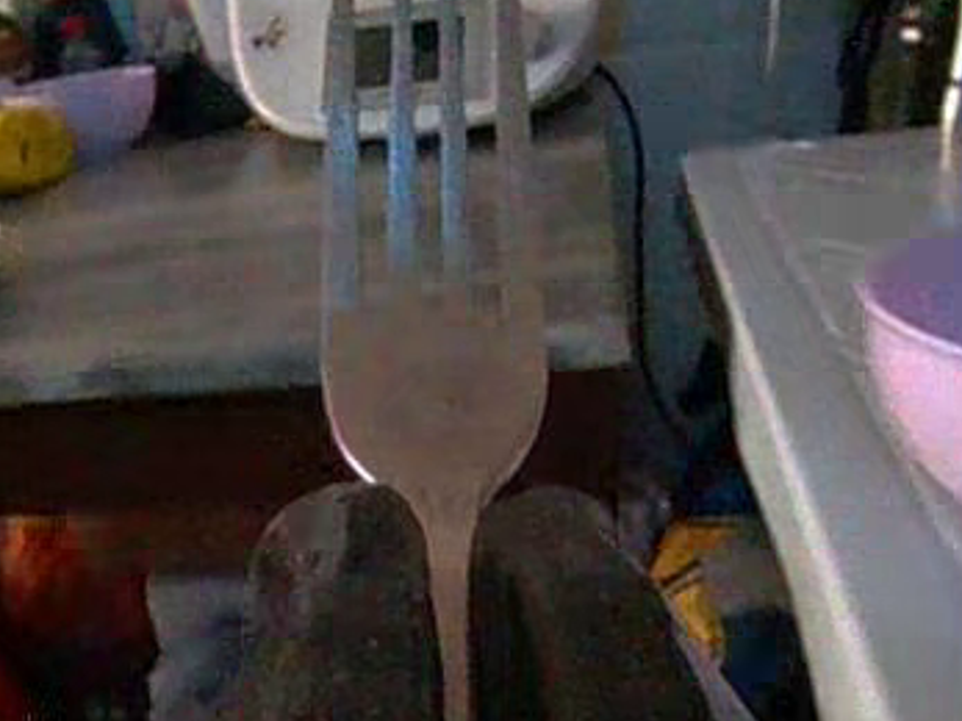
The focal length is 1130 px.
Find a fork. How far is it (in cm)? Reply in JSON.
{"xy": [433, 359], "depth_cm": 11.9}
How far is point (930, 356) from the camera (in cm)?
23.9
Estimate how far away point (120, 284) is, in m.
0.620
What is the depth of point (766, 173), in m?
0.654
